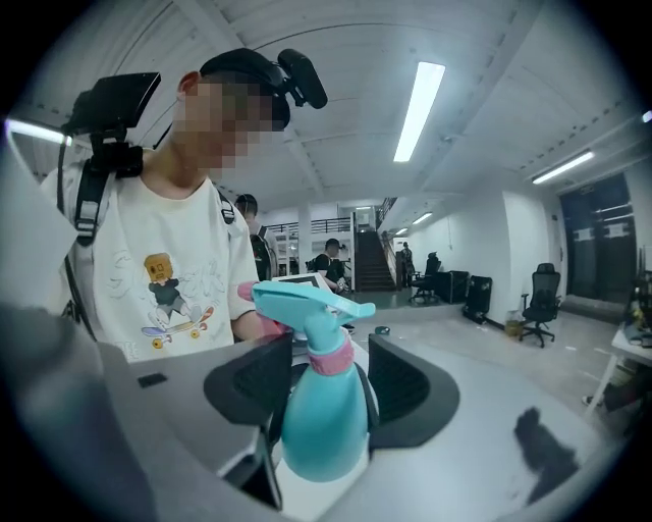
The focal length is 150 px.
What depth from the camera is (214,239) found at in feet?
0.847

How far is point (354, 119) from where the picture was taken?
148.6 centimetres

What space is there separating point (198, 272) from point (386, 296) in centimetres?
468.0

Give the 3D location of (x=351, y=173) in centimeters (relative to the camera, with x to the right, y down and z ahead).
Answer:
(43.7, -174.9, 277.9)

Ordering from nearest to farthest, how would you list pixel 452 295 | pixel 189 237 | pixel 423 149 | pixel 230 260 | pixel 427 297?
pixel 189 237
pixel 230 260
pixel 423 149
pixel 452 295
pixel 427 297

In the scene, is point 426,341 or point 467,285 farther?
point 467,285

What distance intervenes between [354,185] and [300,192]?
1280mm

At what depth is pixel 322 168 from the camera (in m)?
2.619

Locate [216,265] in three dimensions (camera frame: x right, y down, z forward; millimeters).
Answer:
(-221, 6, 261)

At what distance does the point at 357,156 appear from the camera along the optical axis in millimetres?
2246

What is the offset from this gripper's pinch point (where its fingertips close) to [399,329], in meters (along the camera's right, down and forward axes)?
(1.353, 1.243, 2.571)

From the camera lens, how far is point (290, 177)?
2849mm

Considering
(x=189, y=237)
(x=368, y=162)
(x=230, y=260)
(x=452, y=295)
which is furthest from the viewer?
(x=452, y=295)

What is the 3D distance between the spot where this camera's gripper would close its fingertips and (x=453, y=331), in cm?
326.9

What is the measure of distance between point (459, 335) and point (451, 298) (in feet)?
3.730

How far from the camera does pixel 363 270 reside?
606.5 centimetres

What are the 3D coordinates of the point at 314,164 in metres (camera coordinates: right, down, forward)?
(-0.280, -1.764, 2.498)

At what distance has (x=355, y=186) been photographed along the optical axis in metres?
3.225

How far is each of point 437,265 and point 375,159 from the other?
121.09 inches

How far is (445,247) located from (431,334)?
2667 mm

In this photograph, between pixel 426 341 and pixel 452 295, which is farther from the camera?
pixel 452 295

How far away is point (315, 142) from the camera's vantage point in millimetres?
1939

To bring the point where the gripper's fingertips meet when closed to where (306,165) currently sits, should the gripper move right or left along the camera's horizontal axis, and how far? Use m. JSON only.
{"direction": "left", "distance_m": 0.389}

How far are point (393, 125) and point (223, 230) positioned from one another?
7.691ft

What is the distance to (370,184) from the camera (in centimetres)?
312.9

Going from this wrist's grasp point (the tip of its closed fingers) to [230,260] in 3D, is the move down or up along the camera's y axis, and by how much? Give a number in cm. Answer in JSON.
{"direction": "up", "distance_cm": 5.7}

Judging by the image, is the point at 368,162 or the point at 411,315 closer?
the point at 368,162
